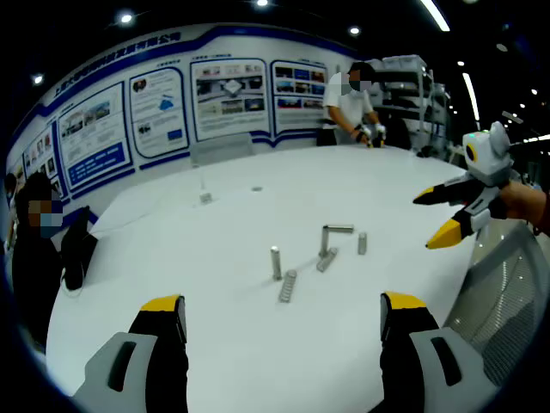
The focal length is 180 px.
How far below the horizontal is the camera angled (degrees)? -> 27
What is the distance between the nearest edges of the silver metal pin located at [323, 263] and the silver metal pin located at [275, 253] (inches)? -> 2
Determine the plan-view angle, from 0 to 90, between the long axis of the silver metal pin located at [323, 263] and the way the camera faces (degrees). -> 42
